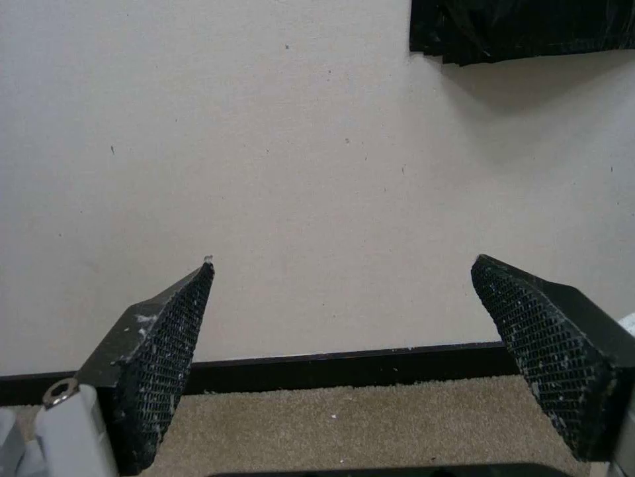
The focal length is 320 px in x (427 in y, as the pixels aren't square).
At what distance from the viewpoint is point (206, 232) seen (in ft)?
1.62

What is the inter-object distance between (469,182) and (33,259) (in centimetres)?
68.9

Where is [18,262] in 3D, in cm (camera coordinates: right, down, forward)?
(-49.1, 2.5, 52.1)

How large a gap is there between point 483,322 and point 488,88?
0.28m

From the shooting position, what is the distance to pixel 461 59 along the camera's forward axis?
0.40m

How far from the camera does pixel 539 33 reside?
0.36m

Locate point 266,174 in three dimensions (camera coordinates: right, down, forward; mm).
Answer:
(-74, -72, 463)

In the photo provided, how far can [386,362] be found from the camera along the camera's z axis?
0.56 m

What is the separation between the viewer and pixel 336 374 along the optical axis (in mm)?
570

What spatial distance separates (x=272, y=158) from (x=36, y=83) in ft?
1.07

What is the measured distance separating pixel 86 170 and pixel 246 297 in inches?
10.75

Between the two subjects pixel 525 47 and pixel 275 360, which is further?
pixel 275 360

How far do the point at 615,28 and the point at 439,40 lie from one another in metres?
0.18

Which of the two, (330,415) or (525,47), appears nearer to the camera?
(525,47)

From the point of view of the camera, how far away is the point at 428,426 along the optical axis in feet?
1.67

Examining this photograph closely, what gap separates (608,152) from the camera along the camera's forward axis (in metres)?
0.44

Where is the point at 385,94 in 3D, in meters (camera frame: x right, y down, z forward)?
(0.089, -0.145, 0.423)

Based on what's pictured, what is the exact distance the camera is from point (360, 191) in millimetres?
468

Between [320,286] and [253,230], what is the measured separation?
4.95 inches

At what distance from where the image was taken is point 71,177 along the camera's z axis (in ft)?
1.54

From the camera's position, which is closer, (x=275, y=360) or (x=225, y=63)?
(x=225, y=63)
